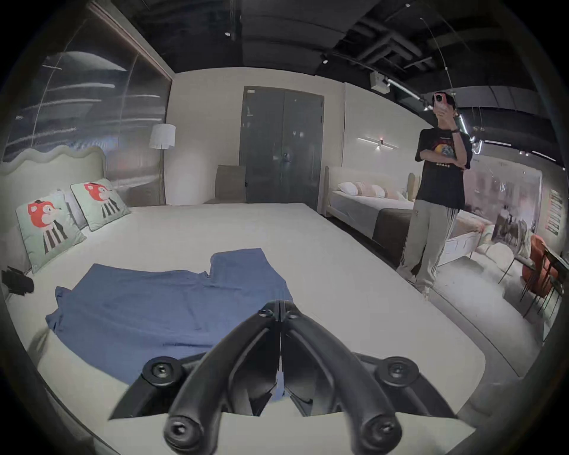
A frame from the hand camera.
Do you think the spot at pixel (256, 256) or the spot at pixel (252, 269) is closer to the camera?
the spot at pixel (252, 269)
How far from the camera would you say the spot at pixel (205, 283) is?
14.5 inches
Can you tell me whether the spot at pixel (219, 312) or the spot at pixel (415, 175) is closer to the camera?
the spot at pixel (219, 312)
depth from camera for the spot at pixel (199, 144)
92.2 inches
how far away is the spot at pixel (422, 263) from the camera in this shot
39.6 inches
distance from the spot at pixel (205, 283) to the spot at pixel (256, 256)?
7.5 inches
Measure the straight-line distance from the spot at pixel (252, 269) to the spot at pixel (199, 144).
108.5 inches
